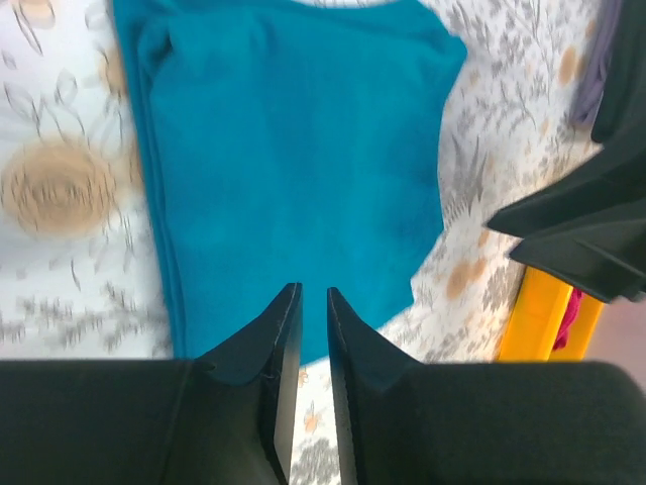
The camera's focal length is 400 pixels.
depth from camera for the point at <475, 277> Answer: That's 44.3 centimetres.
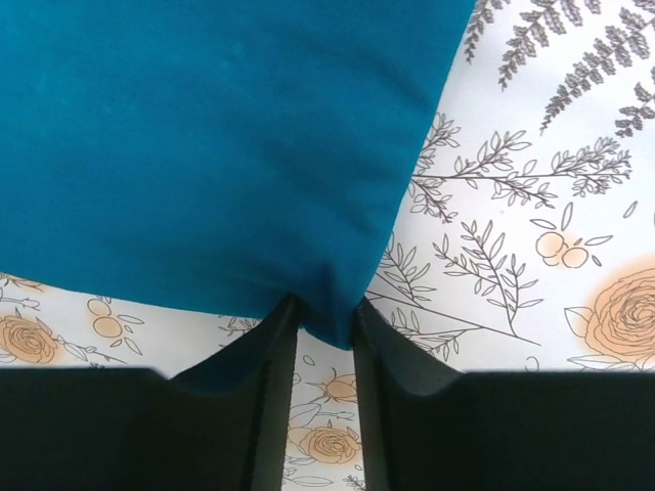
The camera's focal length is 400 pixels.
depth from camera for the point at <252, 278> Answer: That's 14.6 centimetres.
